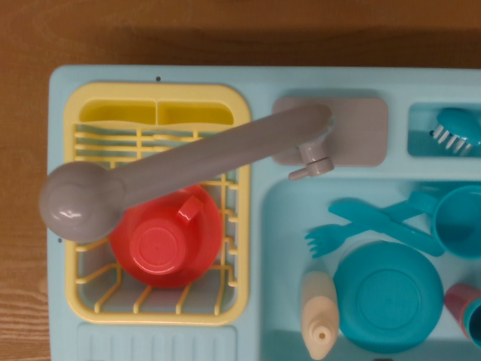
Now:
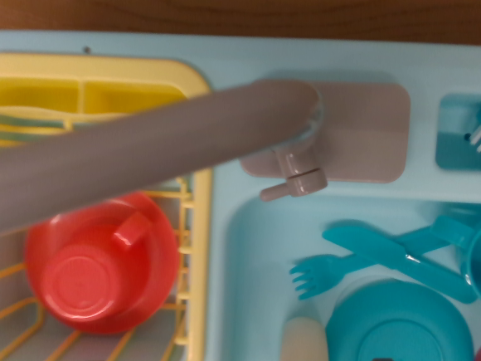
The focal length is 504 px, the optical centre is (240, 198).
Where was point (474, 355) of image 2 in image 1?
[444, 295]
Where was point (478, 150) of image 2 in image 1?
[439, 142]
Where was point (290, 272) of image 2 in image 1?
[305, 238]
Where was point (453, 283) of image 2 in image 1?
[425, 241]
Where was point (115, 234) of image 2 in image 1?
[179, 212]
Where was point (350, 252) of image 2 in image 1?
[349, 222]
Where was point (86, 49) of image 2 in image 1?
[157, 78]
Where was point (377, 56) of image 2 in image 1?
[364, 78]
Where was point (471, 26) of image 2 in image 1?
[435, 48]
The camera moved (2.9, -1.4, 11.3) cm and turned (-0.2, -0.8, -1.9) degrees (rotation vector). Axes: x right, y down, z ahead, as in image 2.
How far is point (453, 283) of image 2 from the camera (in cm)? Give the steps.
Match in image 1: (425, 241)
Lens distortion: small
Corrected for the turn = (425, 241) rotated by (0.2, 0.8, 1.9) degrees = (431, 246)
Parallax in y = 246 - 283 = -37 px
Pixels from centre = 246 - 198 = 48 px
Depth = (focal length * move down - pixels from centre * move ahead) / parallax = (504 * (-1.4) - 48 * 11.3) / (-37) = (-705.6 - 542.4) / (-37) = -1248 / (-37) = 33.7 cm
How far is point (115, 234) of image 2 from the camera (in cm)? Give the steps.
Match in image 1: (179, 212)
Lens distortion: small
Corrected for the turn = (179, 212) rotated by (0.2, 0.8, 1.9) degrees = (186, 208)
Parallax in x = 186 - 115 = 71 px
Pixels from centre = 186 - 240 = -54 px
Depth = (focal length * move right - pixels from centre * move ahead) / parallax = (504 * 2.9 - (-54) * 11.3) / 71 = (1461.6 - (-610.2)) / 71 = 2071.8 / 71 = 29.2 cm
